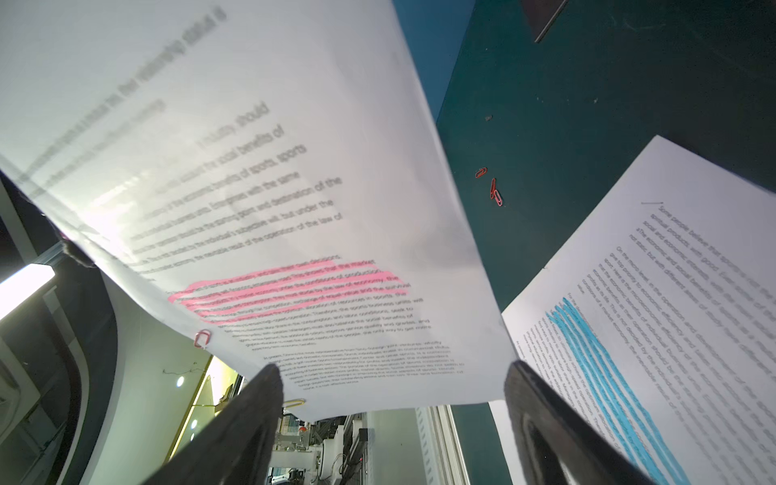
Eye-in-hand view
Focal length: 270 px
Q: Tell me how far into the scene the red clip near <201, 339> sits, measured from the camera.
A: 187 mm
Q: Relative to my fingertips, how far to the side is the red clip near <201, 339>?
A: left by 130 mm
